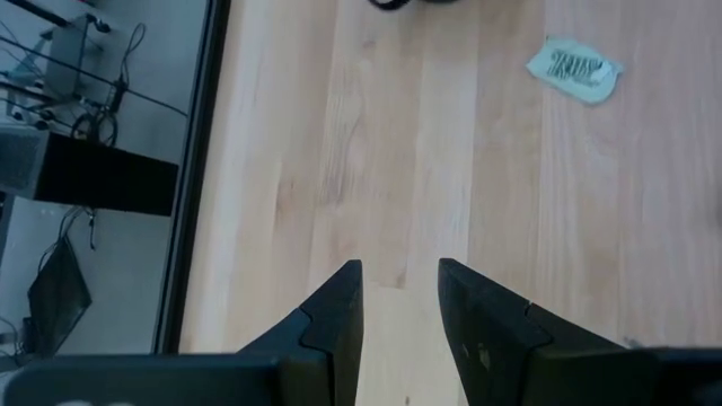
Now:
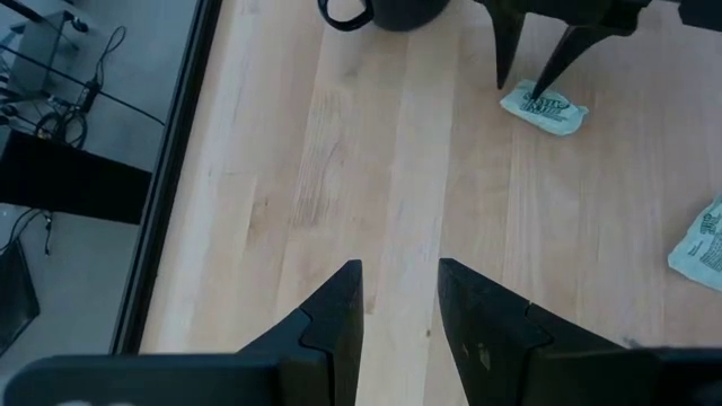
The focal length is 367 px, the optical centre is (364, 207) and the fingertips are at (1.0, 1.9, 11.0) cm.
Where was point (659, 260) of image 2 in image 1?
[712, 218]
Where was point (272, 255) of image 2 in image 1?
[301, 233]
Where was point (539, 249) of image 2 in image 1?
[576, 212]
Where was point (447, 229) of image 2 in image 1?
[476, 197]
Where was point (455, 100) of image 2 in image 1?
[479, 65]
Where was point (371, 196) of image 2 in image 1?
[397, 170]
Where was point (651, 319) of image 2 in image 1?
[704, 283]
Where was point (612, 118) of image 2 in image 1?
[652, 73]
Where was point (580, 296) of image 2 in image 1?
[622, 259]
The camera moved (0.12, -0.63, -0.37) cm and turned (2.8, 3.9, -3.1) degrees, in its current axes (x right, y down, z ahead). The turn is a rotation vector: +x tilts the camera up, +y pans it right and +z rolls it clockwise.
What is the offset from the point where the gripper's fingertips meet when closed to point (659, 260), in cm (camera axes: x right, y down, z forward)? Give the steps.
In image 1: (712, 218)
Lens distortion: small
With the camera's turn undone = (712, 218) rotated by (-2.8, -3.9, 3.1) degrees = (667, 252)
Shift in x = 667 - 659 = 8 px, too small to triangulate
Depth by eye: about 22.7 cm
Right of the camera: about 18.6 cm
Down from the camera: about 3.4 cm
From the fingertips = (right, down, depth) - fingertips = (18.6, 3.4, 22.7) - (1.0, 1.9, 11.0) = (17.6, 1.5, 11.7) cm
Is that point where the fingertips would close? no
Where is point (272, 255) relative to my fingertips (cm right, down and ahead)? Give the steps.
In image 1: (301, 233)
Lens distortion: small
With the camera's turn undone = (301, 233) rotated by (-2.8, -3.9, 3.1) degrees = (273, 247)
Shift in y = 247 - 255 = -8 px, too small to triangulate
Depth by eye: about 34.3 cm
Right of the camera = (x - centre x) * depth / focal length = (272 - 364) * 34.3 / 367 = -8.6 cm
Down from the camera = (y - centre y) * depth / focal length = (255 - 207) * 34.3 / 367 = 4.5 cm
From the fingertips = (right, down, depth) - fingertips = (-8.6, 4.5, 34.3) - (1.0, 1.9, 11.0) = (-9.6, 2.6, 23.3) cm
Is that point where the fingertips would close? no
